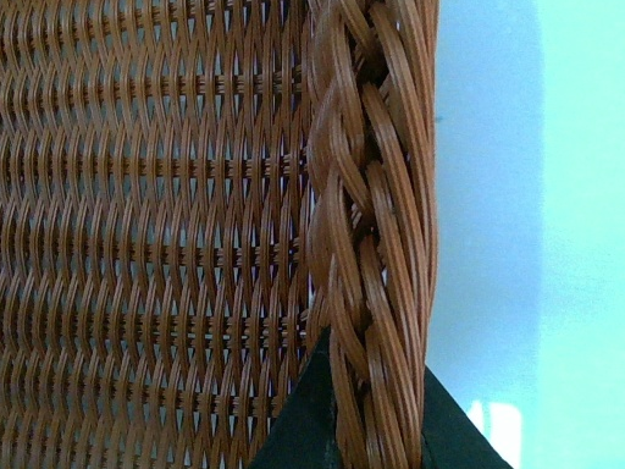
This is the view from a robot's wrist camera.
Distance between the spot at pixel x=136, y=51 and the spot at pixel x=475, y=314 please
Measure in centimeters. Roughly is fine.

~13 centimeters

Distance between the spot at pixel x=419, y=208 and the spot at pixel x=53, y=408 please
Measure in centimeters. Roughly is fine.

~14 centimeters

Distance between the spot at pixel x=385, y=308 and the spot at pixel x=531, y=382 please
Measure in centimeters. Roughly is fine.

~9 centimeters

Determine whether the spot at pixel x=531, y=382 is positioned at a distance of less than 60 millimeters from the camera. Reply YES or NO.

NO

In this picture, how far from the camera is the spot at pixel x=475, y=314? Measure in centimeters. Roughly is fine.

~14 centimeters

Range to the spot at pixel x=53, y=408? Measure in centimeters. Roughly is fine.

~16 centimeters

